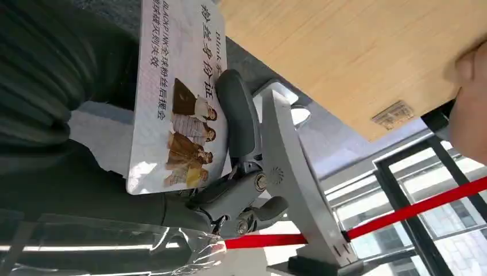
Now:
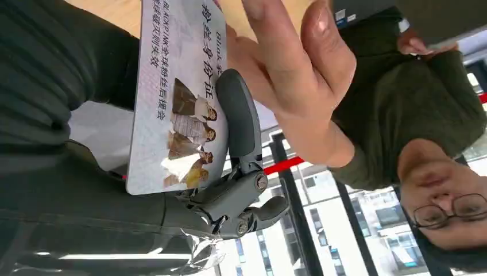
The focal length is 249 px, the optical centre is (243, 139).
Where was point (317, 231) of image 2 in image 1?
out of view
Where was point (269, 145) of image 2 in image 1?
[373, 174]
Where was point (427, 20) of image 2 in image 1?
out of view
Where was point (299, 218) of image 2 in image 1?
[434, 262]
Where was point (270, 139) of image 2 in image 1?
[374, 167]
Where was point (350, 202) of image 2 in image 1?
out of view
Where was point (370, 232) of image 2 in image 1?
out of view
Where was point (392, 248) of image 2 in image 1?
out of view
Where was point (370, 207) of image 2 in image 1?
out of view
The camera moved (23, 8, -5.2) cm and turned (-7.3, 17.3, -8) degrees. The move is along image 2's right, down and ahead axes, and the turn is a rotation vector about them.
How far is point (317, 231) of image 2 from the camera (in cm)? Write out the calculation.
Match in image 1: out of view, so can't triangulate
Depth ≈ 320.8 cm
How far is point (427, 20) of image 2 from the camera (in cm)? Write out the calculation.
Match in image 1: out of view, so can't triangulate
Depth ≈ 20.1 cm
